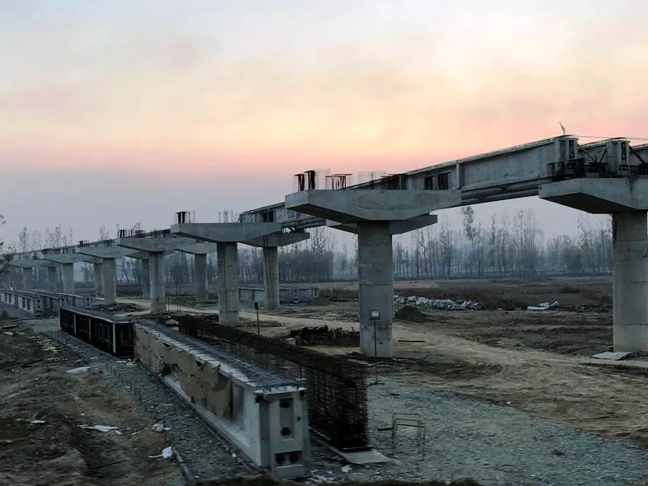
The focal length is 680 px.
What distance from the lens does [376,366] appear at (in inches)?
895

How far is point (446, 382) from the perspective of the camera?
20549 millimetres

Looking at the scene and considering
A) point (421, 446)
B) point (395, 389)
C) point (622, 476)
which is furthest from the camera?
point (395, 389)

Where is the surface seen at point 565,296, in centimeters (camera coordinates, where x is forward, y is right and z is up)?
(6408, 2270, -508)

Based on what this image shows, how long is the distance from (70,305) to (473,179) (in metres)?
44.7

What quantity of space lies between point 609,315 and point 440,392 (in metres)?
29.2

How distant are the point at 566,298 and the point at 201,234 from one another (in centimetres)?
3493

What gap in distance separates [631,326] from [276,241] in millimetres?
36500

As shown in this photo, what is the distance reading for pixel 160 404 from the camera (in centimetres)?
1731

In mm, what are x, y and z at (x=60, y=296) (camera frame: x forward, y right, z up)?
(69172, -26778, -5398)

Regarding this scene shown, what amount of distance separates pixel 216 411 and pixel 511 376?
11037 millimetres

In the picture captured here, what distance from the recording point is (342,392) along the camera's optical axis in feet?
42.1

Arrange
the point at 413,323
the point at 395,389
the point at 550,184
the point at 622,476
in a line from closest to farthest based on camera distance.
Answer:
the point at 622,476, the point at 395,389, the point at 550,184, the point at 413,323

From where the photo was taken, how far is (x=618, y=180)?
77.6ft

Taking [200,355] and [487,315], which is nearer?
[200,355]

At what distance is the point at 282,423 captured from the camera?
1095 centimetres

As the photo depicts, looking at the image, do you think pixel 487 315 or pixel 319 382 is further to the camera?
pixel 487 315

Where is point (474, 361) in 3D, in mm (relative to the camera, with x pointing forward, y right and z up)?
(24644, 5454, -4277)

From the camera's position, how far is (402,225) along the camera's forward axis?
3960 cm

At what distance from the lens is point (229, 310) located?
46090 mm

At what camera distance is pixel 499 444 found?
511 inches

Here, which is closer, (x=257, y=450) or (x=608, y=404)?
(x=257, y=450)

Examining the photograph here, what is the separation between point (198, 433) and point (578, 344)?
19.5 metres
